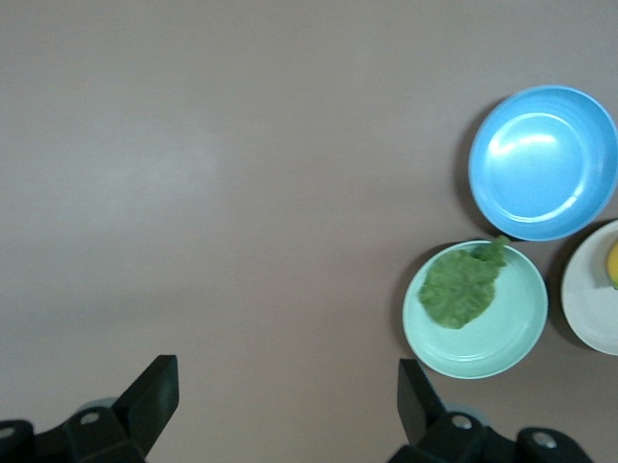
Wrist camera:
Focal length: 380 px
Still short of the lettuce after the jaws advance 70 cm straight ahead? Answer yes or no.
no
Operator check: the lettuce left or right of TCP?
right
